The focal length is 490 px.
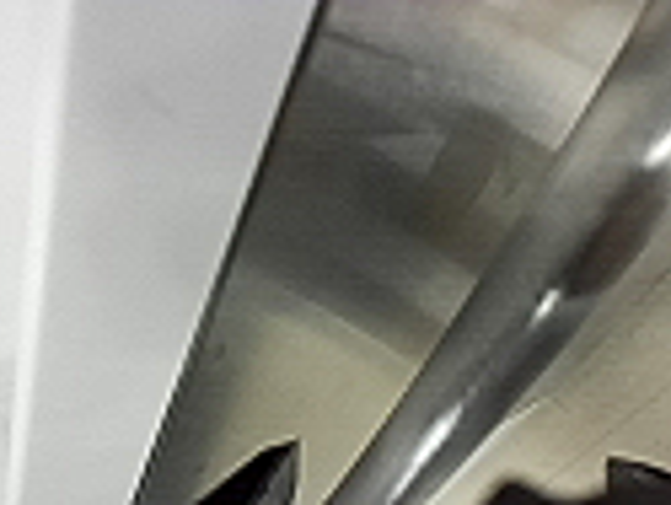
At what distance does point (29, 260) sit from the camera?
106 mm

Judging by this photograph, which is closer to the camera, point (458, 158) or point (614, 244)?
point (614, 244)

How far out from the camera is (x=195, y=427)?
0.582 feet

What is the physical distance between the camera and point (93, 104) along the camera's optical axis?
3.39 inches

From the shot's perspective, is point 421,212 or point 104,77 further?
point 421,212

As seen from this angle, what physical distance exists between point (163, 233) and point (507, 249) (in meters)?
0.085

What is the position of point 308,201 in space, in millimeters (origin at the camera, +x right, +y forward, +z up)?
(-7, 129, 13)

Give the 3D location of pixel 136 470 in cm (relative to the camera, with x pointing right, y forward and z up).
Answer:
(-6.7, 17.2, -7.5)

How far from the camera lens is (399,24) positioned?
0.106 metres

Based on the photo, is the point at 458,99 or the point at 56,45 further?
the point at 458,99

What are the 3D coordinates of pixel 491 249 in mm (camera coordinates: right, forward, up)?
(63, 192, 1)

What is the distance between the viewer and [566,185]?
0.114 m

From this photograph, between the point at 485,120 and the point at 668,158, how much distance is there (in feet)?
0.192

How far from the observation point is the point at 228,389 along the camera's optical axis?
171 millimetres

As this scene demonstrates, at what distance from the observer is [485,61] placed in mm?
132

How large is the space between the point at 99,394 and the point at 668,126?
0.512ft

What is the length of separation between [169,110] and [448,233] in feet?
0.388

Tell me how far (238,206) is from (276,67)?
33mm

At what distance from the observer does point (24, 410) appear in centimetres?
13.2

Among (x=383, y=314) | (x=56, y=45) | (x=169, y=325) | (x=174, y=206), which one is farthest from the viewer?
(x=383, y=314)

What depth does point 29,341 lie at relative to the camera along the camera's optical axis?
0.117 metres

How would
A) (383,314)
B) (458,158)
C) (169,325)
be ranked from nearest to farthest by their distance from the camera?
(169,325) < (458,158) < (383,314)

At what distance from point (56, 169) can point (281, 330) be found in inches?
3.53
